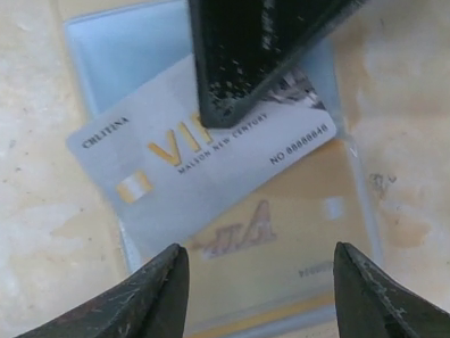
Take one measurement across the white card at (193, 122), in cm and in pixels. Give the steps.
Real span ≈ 5.4 cm
Edges: (161, 74), (244, 196)
Span in pixels = sqrt((244 - 161)^2 + (196 - 74)^2) = 148 px
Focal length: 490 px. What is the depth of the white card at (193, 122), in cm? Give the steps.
Depth = focal length * real span / span in pixels = 490 * 5.4 / 148 = 17.9 cm
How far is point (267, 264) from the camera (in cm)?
18.5
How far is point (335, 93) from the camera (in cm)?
20.5
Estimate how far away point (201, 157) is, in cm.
18.1
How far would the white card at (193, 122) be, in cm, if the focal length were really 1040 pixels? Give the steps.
Depth = focal length * real span / span in pixels = 1040 * 5.4 / 148 = 37.9 cm
